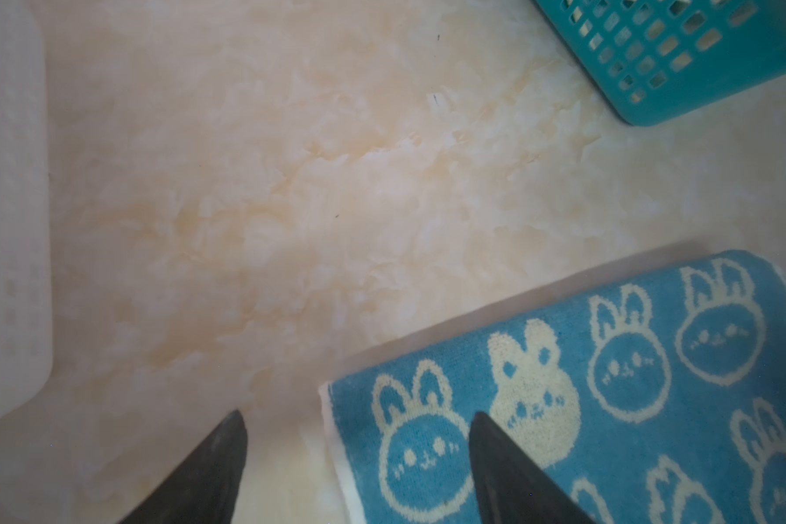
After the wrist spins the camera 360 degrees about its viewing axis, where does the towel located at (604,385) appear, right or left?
right
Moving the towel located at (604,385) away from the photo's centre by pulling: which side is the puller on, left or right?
right
